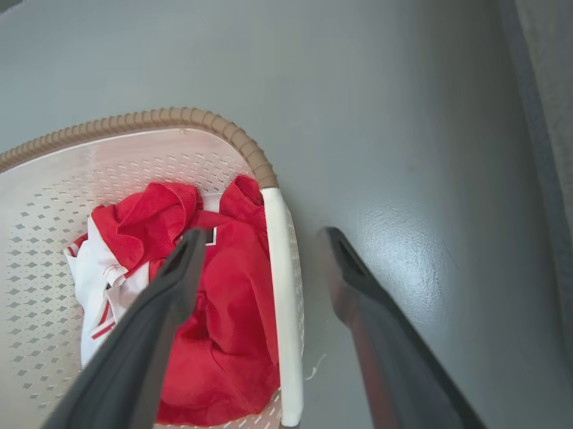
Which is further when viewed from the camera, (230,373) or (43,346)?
(43,346)

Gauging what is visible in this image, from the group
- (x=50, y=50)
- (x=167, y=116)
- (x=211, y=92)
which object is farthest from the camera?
(x=50, y=50)

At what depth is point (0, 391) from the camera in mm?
204

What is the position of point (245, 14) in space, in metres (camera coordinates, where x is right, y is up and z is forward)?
(-0.049, 0.237, 0.337)

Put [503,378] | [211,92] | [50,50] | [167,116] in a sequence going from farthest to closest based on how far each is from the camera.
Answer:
1. [50,50]
2. [211,92]
3. [503,378]
4. [167,116]

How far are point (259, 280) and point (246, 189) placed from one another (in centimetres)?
8.3

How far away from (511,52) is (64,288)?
47.4 cm

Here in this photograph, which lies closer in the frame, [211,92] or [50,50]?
[211,92]

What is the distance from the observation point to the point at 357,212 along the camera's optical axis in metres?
0.274

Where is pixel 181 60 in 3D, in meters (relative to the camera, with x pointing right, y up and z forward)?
(-0.132, 0.195, 0.351)

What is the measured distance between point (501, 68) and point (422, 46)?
68 mm

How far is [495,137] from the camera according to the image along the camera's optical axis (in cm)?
25.8

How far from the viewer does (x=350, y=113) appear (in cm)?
29.0

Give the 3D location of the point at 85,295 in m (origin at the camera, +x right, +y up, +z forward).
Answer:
(-0.199, -0.081, 0.265)

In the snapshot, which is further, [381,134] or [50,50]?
[50,50]

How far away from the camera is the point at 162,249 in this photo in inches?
10.42

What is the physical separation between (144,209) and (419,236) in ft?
0.803

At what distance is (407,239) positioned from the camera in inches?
10.34

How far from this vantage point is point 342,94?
0.294 m

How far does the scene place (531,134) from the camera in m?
0.252

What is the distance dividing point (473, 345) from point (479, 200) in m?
0.116

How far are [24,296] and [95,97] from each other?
28.5 centimetres

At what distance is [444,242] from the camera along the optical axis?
258 mm
